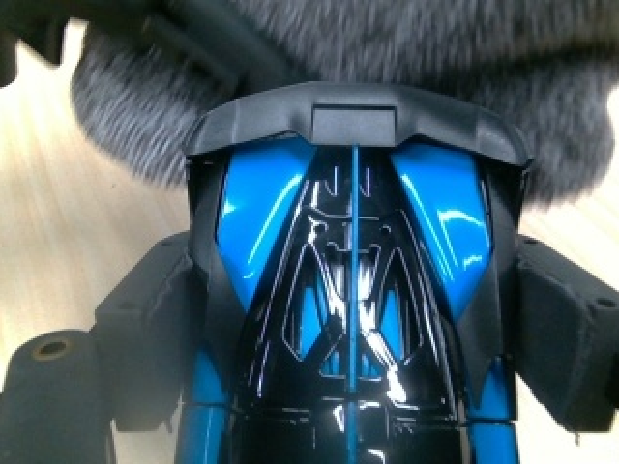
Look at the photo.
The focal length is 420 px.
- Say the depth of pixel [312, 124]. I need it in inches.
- 3.1 in
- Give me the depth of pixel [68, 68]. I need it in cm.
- 27.4 cm
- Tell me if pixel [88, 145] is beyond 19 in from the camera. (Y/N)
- N
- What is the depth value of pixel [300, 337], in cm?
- 7.1 cm
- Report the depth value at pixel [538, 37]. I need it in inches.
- 3.3 in
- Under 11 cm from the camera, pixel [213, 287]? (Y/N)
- Y
